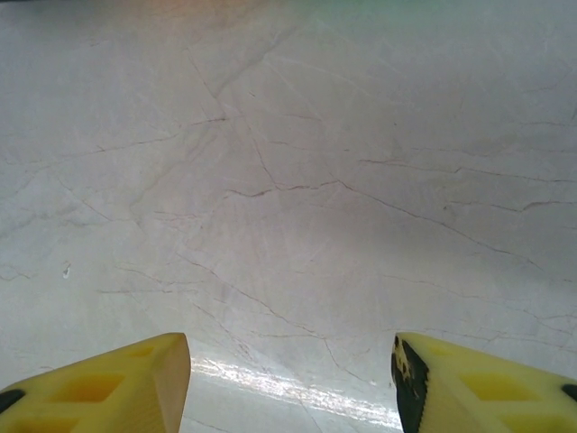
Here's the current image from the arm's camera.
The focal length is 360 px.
Query: How far is pixel column 191, row 152 from me, looking through this camera? Tell me briefly.
Result: The camera is 22.6 cm from pixel column 191, row 152.
Query: How far does the camera sit from pixel column 105, row 144? Tell me briefly.
Result: Roughly 24.9 cm.
Query: Which is nearer to us in this shot, pixel column 477, row 94 or pixel column 119, row 188? Tell me briefly.
Result: pixel column 477, row 94
Query: Which is at less depth: pixel column 574, row 155 or pixel column 87, row 310? Tell me briefly.
Result: pixel column 574, row 155
Query: In this picture, how far from the camera is pixel column 287, row 34? Tell me briefly.
Result: Close to 21.0 cm.
